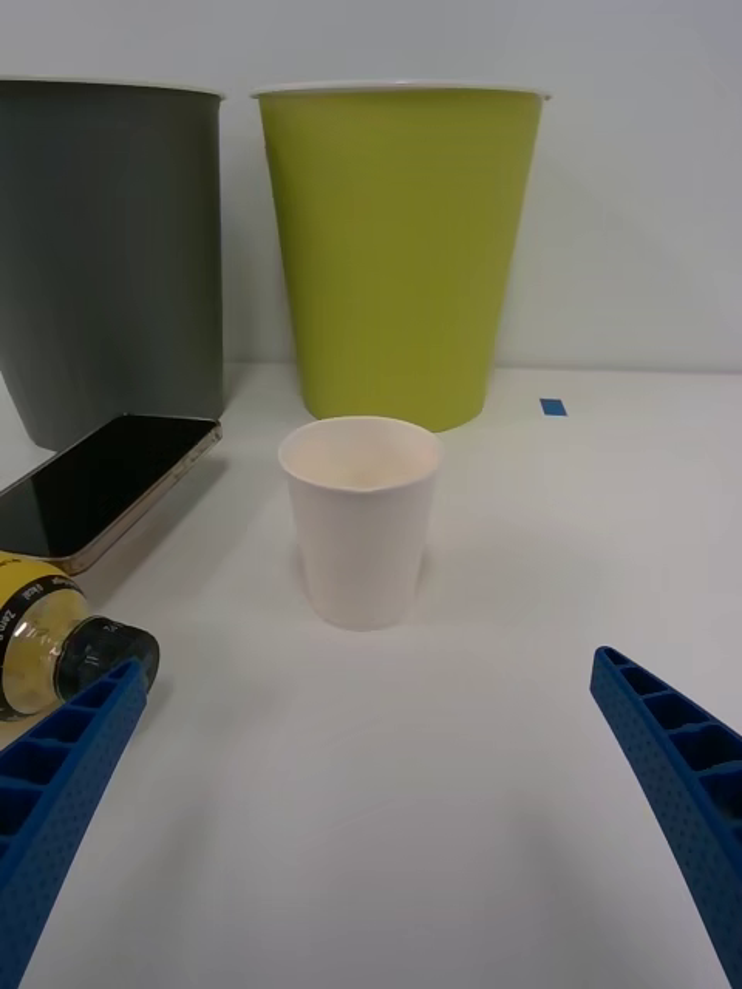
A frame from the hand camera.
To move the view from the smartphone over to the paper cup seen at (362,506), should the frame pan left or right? right
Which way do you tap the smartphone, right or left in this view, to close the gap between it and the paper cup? right
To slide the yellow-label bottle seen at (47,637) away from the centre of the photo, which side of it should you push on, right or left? right
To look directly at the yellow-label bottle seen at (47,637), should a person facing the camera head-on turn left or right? right
